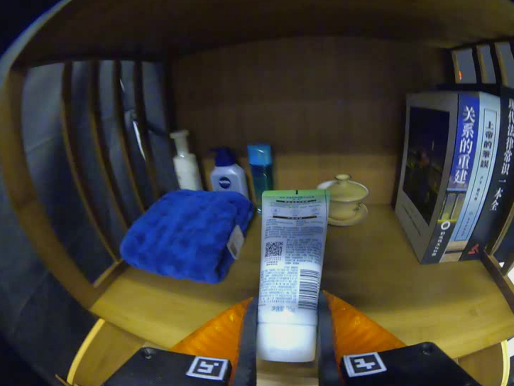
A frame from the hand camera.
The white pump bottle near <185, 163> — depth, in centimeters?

43 cm

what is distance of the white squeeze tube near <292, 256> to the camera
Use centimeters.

13 cm

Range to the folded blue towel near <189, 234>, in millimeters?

295 mm

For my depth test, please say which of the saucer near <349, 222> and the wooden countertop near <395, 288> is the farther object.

the saucer

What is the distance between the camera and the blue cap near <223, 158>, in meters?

0.41 m

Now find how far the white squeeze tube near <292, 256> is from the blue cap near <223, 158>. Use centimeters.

33 cm

